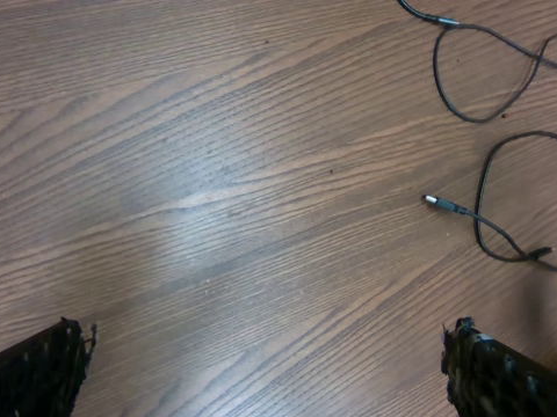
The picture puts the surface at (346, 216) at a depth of 415 mm.
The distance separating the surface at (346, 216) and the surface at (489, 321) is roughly 229 mm.
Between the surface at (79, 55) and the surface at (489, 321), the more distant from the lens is the surface at (489, 321).
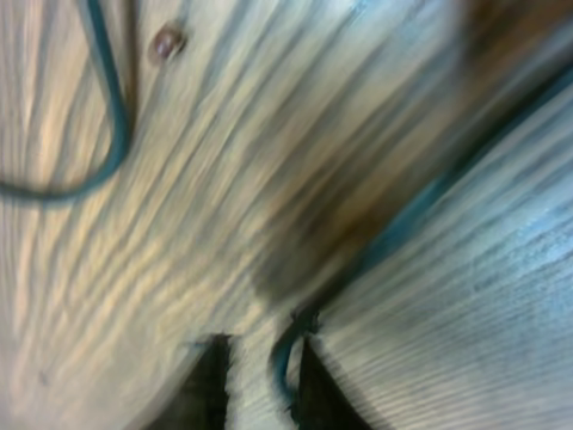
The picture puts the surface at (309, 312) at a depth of 109 mm.
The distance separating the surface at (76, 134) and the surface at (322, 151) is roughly 66 mm.
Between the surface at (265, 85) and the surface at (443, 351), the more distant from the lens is the surface at (443, 351).
